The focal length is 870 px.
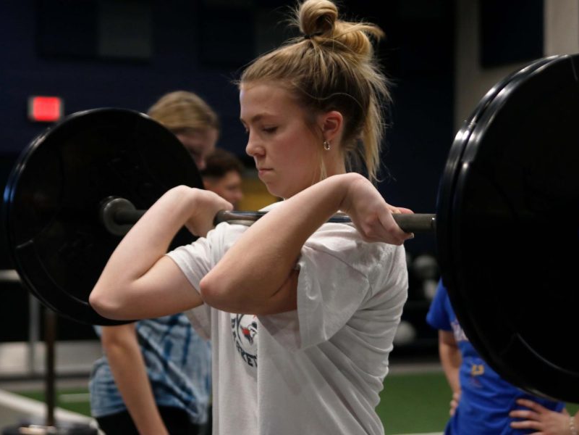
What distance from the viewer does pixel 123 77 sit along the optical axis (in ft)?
26.2

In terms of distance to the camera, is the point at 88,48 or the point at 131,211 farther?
the point at 88,48

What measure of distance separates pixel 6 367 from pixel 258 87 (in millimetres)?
6541

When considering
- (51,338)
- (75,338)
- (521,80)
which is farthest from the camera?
(75,338)

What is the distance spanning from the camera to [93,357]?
7.67m

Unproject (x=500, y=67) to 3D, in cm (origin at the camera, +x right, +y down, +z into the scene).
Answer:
(213, -151, 879)

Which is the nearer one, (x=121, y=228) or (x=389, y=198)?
(x=121, y=228)

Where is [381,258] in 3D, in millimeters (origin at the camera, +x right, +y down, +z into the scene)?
(152, 67, 1431)

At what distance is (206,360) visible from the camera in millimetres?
2439

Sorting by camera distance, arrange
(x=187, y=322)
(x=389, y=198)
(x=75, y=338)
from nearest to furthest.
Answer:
1. (x=187, y=322)
2. (x=75, y=338)
3. (x=389, y=198)

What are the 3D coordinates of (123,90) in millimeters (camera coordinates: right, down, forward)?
(-1523, -1165, 7949)

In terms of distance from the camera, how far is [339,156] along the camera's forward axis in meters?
1.60

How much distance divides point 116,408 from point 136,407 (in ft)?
0.70

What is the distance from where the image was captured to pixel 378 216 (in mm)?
1277

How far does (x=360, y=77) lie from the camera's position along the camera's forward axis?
63.2 inches

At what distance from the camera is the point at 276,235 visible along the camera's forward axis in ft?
4.26

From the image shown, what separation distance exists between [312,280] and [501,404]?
1.16m

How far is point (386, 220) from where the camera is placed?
1.27 meters

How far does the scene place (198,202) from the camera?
5.18 ft

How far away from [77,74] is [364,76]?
6.60 metres

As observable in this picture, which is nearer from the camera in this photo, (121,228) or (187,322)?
(121,228)

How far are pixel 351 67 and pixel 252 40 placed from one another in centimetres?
697

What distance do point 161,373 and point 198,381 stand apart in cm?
12
